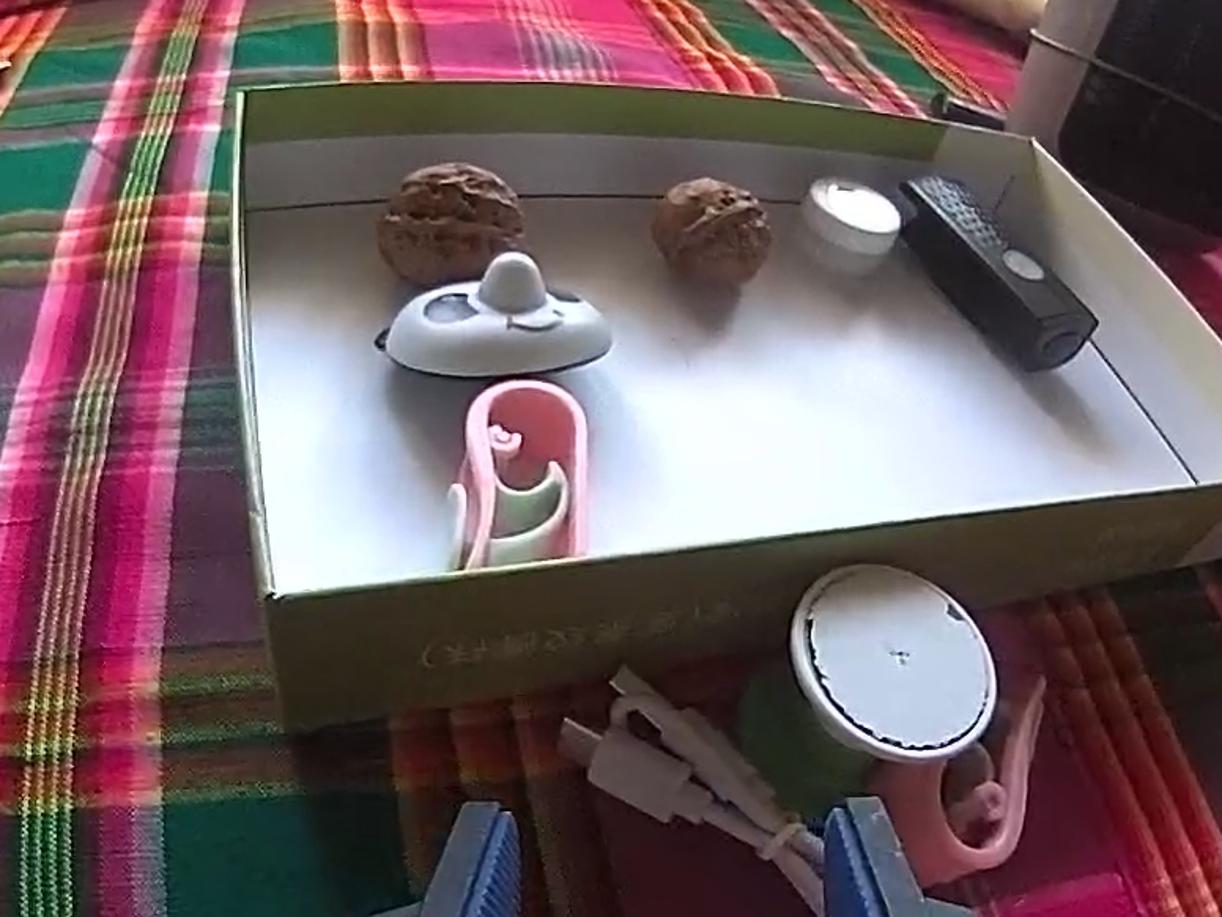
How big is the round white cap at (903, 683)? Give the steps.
Real size ≈ 3.3 cm
Endpoints: (845, 567), (940, 758)
Size in the image = √((940 − 845)² + (758 − 567)²) = 213 px
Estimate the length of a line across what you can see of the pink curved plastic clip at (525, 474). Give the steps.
Real size ≈ 2.2 cm
Endpoints: (459, 474), (586, 474)
Size in the image = 586 − 459 = 127 px
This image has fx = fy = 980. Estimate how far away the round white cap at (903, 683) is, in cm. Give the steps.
Depth = focal length × real size / size in the image = 980 × 3.3 / 213 = 15.2 cm
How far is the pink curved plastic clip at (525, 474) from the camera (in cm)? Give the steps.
Depth = focal length × real size / size in the image = 980 × 2.2 / 127 = 17.0 cm
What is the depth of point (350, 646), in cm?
12.8
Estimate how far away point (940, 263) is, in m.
0.26
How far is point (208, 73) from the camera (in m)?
0.25
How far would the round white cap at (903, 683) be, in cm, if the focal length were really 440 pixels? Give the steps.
Depth = focal length × real size / size in the image = 440 × 3.3 / 213 = 6.8 cm
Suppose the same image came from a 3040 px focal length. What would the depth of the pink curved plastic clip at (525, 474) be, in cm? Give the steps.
Depth = focal length × real size / size in the image = 3040 × 2.2 / 127 = 52.7 cm
